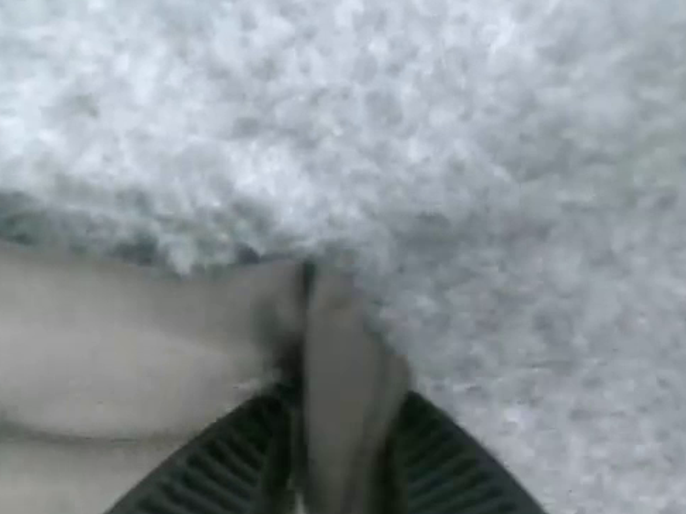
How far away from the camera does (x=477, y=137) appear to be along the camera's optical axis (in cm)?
10.3

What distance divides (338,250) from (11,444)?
73mm

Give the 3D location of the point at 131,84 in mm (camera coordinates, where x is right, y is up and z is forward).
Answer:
(-33, 27, 104)

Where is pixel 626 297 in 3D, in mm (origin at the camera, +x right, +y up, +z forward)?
(51, -7, 112)

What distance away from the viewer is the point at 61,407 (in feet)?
0.39

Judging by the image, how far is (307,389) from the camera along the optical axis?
0.12 m

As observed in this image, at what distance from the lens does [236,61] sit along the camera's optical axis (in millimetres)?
101

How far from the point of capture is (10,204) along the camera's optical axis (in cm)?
11.3

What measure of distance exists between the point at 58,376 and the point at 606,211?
101 mm

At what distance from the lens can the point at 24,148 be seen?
109 mm

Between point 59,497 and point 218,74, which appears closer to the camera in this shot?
point 218,74

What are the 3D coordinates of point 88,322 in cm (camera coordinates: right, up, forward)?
(-4.4, -1.1, 11.3)

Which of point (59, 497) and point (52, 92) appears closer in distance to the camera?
point (52, 92)

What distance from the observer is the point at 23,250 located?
11.1 centimetres

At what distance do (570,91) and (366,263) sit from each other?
4.4 centimetres

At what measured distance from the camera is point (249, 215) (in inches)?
4.35

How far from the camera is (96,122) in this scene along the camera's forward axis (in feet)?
0.35

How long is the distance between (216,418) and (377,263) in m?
0.04

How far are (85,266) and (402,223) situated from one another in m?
0.06

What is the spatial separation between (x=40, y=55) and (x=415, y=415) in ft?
0.28
